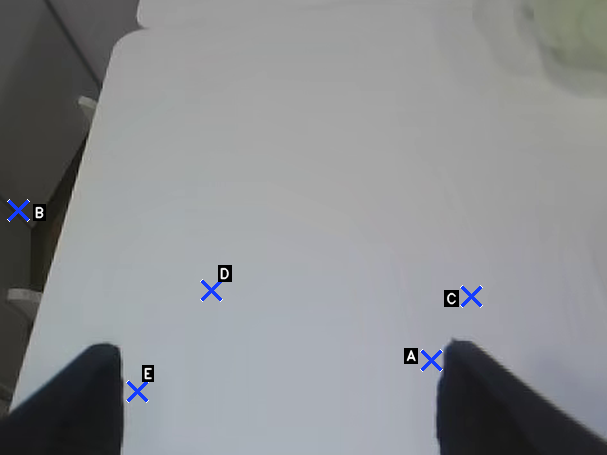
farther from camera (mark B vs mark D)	mark B
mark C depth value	472 millimeters
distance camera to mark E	474 millimeters
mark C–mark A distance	58 millimeters
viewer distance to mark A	451 millimeters
